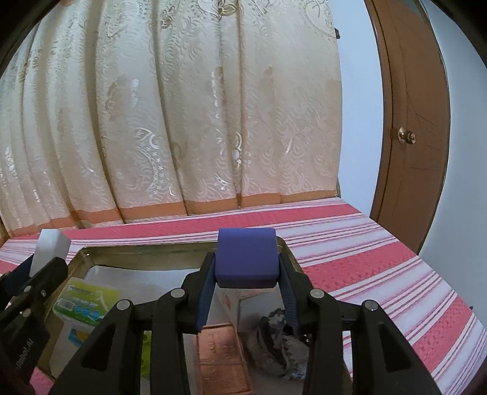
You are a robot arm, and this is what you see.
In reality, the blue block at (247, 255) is 3.8 centimetres wide.
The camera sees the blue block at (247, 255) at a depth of 11.1 centimetres.
